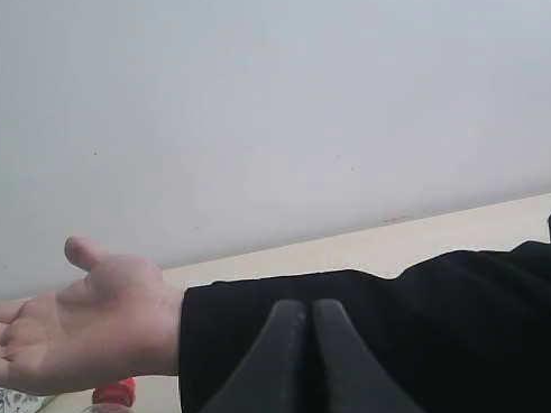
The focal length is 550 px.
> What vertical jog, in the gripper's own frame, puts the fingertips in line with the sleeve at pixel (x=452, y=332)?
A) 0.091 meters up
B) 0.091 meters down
B
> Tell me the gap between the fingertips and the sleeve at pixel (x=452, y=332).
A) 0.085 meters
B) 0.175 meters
B
